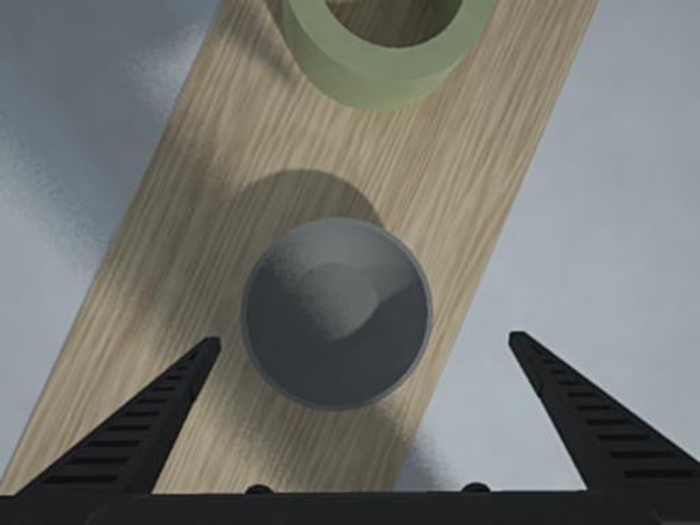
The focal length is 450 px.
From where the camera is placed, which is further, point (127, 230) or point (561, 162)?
point (561, 162)

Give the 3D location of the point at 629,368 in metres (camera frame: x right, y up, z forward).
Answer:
(0.184, -0.070, 0.294)

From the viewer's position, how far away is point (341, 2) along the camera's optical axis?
263mm

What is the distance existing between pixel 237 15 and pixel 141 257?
0.486 feet

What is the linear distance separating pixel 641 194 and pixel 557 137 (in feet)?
0.23

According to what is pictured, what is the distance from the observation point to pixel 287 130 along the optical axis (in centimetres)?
26.0

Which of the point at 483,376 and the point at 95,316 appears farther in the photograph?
the point at 483,376

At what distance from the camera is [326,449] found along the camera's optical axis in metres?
0.27

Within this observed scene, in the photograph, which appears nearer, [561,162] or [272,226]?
[272,226]

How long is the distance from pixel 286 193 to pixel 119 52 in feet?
0.39

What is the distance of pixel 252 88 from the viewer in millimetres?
257

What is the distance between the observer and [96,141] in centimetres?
24.8

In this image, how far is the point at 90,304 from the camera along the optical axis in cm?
24.7

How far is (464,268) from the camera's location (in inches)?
10.86

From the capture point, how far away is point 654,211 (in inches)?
11.60

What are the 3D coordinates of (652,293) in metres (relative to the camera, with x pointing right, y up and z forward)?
(0.200, -0.020, 0.295)

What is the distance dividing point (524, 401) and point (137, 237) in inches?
9.99
